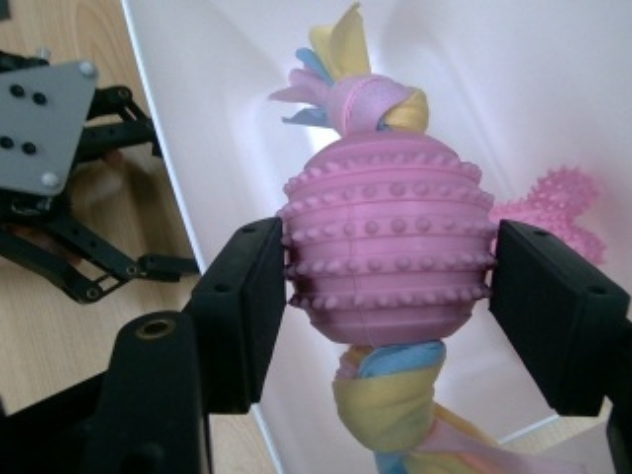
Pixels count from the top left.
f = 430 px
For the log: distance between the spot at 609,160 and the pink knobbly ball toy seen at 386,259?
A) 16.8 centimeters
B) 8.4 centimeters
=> A
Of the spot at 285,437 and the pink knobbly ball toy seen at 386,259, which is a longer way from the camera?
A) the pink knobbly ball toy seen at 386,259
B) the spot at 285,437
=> B
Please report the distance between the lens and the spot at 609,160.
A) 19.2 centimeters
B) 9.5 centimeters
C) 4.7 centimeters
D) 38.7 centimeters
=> A
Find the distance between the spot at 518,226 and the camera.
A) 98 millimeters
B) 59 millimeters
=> A
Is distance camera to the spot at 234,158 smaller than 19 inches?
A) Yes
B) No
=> A
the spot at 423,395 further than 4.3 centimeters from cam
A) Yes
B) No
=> A
